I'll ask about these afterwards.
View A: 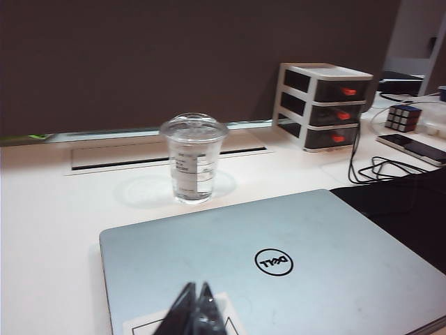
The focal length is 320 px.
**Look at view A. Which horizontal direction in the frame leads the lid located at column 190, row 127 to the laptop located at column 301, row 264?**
right

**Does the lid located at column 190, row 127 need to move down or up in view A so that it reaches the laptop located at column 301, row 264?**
down

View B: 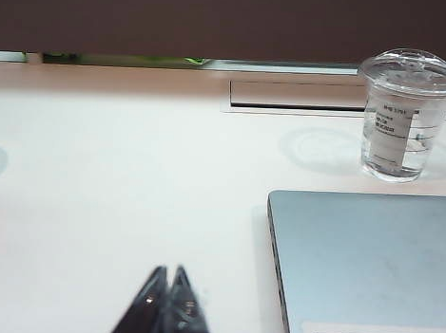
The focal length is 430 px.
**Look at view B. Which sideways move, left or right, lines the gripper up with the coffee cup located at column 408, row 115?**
right

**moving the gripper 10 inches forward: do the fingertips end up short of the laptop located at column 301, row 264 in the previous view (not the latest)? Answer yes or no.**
no

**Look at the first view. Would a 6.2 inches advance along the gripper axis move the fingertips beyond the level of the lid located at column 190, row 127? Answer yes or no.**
no

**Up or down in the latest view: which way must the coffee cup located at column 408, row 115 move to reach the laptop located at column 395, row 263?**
down

